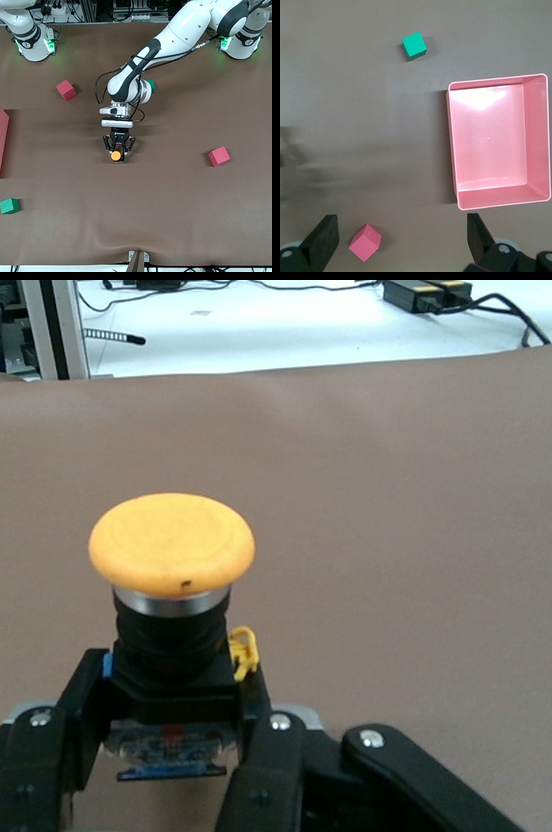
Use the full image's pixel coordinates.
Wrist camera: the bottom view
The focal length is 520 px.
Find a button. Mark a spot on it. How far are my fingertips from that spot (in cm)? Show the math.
Where the fingertips would meet: at (171, 712), depth ~ 16.4 cm
Button: at (172, 578), depth ~ 11.1 cm
Forward = object depth - fingertip depth = 11.1 - 16.4 = -5.3 cm
Right of the fingertips ~ 0.4 cm
Down from the fingertips ~ -4.9 cm
Straight-line distance = sqrt(forward**2 + right**2 + down**2) = sqrt((-5.3)**2 + 0.4**2 + (-4.9)**2) = 7.2 cm
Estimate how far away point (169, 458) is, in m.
0.36
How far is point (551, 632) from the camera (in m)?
0.22
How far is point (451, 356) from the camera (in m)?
0.52
